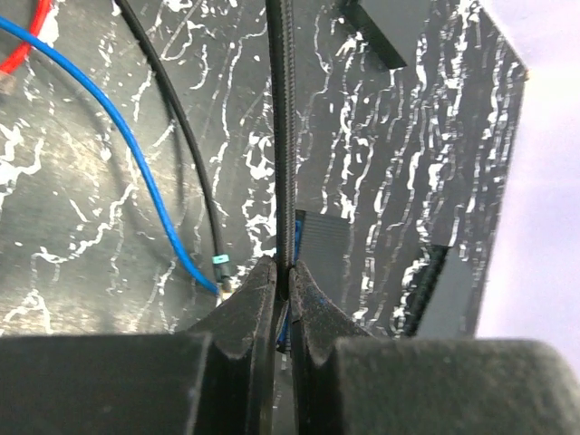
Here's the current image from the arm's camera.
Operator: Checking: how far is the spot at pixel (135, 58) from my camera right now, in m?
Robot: Approx. 0.292 m.
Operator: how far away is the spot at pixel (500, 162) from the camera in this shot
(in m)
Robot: Approx. 0.700 m.
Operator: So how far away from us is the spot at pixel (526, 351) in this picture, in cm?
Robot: Approx. 3.4 cm.
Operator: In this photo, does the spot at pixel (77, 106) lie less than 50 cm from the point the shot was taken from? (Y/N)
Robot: Y.
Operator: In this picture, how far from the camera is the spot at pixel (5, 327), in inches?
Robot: Approx. 9.9 in.
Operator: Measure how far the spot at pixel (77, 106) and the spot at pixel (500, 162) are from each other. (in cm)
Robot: Approx. 67.9 cm.
